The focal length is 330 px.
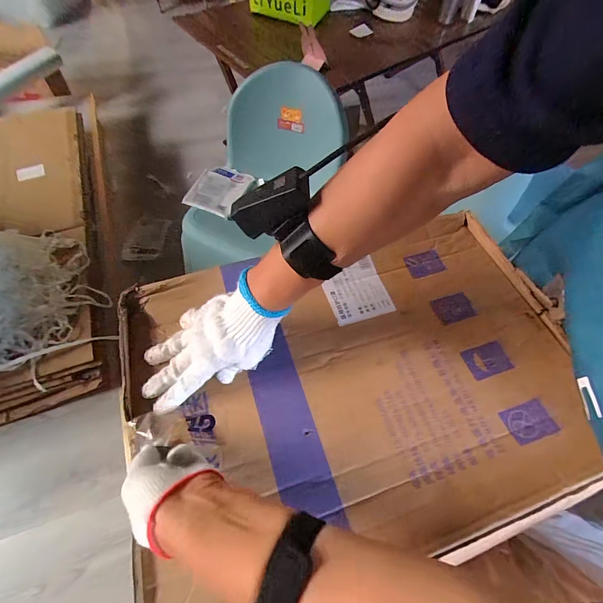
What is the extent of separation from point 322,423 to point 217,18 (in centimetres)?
122.7

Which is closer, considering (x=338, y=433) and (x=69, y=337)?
(x=338, y=433)

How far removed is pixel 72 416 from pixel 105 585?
12.92 inches

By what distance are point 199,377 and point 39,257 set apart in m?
0.662

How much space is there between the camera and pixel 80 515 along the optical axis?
2.138ft

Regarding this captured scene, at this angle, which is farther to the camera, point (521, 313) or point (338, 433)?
point (521, 313)

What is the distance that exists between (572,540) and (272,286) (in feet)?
1.497

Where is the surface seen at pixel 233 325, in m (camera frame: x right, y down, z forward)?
(-0.072, 0.026, 0.349)

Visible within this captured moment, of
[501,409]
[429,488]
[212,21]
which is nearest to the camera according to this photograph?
[429,488]

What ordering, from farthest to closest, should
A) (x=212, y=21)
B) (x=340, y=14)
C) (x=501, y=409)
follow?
(x=340, y=14)
(x=212, y=21)
(x=501, y=409)

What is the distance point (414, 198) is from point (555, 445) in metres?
0.350

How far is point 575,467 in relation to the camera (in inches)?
14.46

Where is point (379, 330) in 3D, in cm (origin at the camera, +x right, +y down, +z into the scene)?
(11.0, 4.0, 46.5)

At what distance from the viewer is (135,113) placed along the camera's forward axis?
1.451 meters

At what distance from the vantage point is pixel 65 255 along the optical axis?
81.5 centimetres

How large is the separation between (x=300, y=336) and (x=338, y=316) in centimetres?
6.3

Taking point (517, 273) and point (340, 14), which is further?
point (340, 14)

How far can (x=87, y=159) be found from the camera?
43.32 inches

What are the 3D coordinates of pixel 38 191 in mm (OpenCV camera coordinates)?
(-1048, -440, 1324)

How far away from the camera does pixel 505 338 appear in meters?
0.462

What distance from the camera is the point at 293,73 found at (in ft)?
2.528

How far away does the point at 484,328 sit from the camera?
46.9cm

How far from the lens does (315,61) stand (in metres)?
0.998
